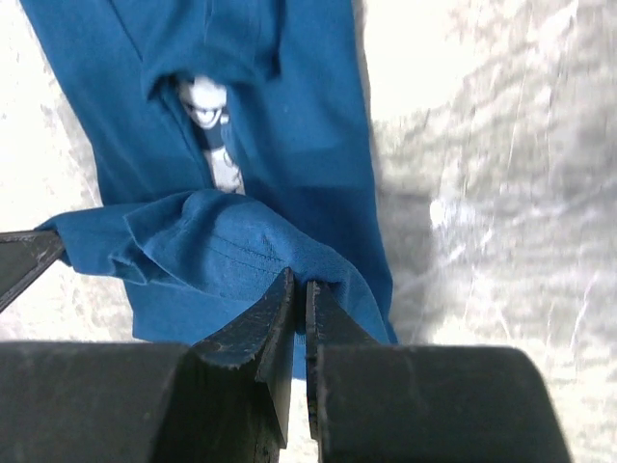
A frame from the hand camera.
The picture puts pixel (349,245) at a depth of 20.8 centimetres.
A straight line from pixel (349,245) to pixel (343,143) would be 5.6 centimetres long.
Measured from the camera, pixel (373,76) is 17.7 centimetres away.
distance from pixel (19,151) to pixel (497,119) is roughly 39.8 centimetres
Pixel (274,81) lies at roughly 18.8 centimetres from the camera.
From where the picture was taken, pixel (497,119) is about 16.0 centimetres away.
Of the two, pixel (19,151) and pixel (343,143), the one nearest the camera is pixel (343,143).
